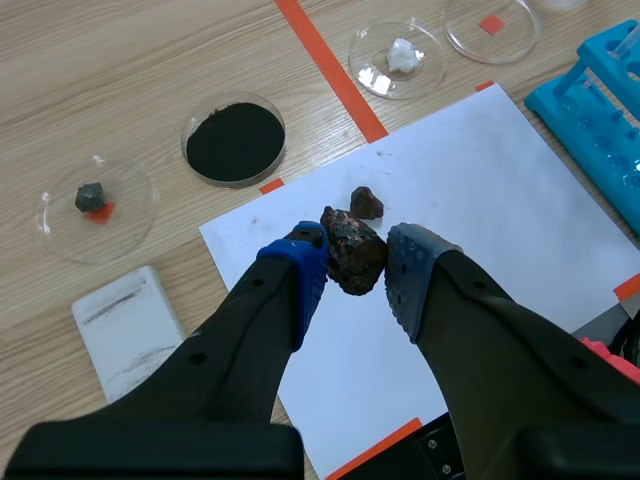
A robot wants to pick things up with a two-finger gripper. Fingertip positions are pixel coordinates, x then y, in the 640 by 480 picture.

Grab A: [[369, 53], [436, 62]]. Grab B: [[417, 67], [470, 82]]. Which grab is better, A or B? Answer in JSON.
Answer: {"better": "A", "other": "finger_hits_object"}

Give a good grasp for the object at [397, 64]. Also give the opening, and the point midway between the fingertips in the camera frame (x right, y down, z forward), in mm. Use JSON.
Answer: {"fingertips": [[376, 54], [429, 66]], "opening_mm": 50, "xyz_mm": [73, -172, 360]}

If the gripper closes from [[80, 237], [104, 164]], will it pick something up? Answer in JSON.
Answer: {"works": true}

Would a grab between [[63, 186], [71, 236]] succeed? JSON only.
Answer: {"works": false, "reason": "misses"}

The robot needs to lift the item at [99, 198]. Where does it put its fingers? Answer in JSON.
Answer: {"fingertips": [[71, 222], [115, 179]]}

